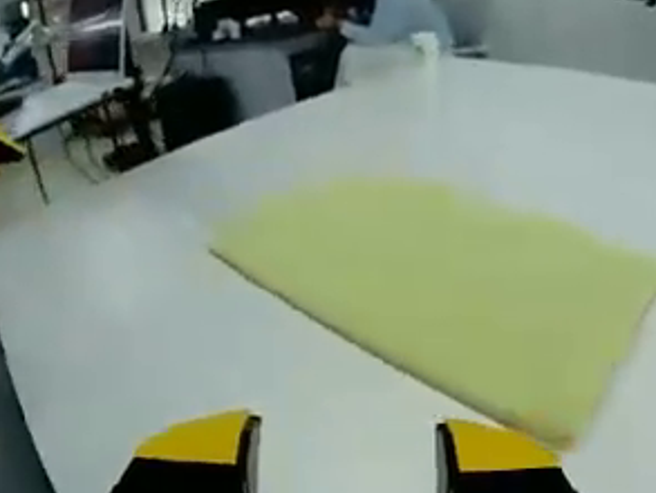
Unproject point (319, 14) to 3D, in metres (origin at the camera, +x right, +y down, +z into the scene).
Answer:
(-0.055, -1.318, 2.481)

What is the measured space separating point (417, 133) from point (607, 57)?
2.231 m

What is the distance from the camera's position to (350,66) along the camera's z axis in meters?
2.157

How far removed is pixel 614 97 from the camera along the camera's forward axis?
748mm

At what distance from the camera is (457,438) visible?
0.095m

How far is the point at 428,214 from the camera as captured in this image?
1.528ft

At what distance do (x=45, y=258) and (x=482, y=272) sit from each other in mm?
482

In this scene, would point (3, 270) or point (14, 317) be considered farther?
point (3, 270)

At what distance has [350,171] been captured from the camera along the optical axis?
0.588 meters

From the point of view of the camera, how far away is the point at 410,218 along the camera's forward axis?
0.463m

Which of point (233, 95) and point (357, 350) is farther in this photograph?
point (233, 95)

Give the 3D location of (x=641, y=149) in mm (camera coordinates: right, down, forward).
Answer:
(430, -125, 538)

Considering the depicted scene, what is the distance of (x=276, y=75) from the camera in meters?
2.341

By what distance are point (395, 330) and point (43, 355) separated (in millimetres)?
295

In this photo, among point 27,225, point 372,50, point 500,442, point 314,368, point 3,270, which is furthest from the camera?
point 372,50

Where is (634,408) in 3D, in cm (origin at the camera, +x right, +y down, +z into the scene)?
(18.2, 10.2, 23.0)

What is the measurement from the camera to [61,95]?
2.697 ft

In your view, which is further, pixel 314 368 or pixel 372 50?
pixel 372 50

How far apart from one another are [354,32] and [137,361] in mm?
2132

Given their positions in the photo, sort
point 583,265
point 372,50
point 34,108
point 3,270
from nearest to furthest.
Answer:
point 583,265 < point 3,270 < point 34,108 < point 372,50

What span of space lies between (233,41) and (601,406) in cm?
271.2

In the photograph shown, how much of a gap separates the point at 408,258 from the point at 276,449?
20.7 cm

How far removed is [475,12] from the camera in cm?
209.4
